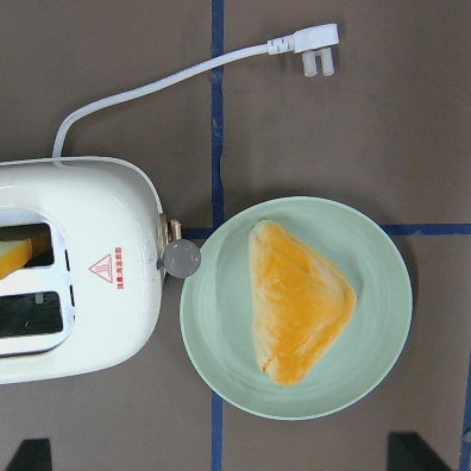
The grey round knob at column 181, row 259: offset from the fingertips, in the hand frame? Left by 0.9 cm / up by 3.3 cm / forward by 19.0 cm
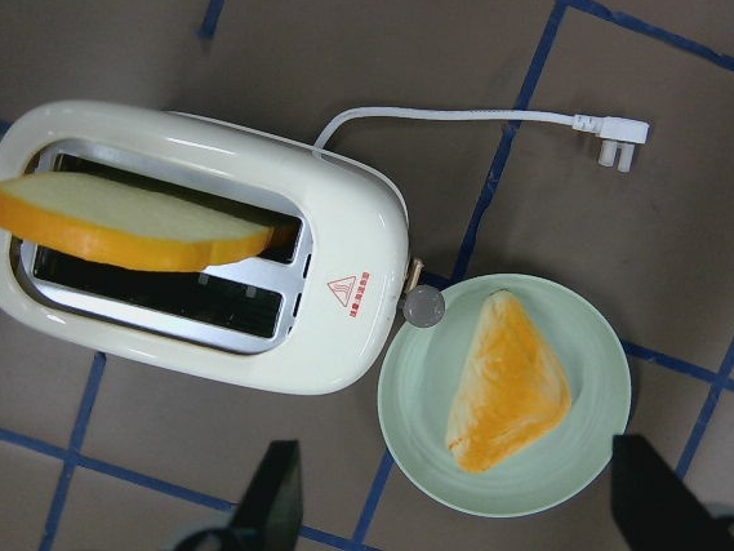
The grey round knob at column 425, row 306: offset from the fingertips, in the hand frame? Left by 0.4 cm / up by 0.5 cm / forward by 17.9 cm
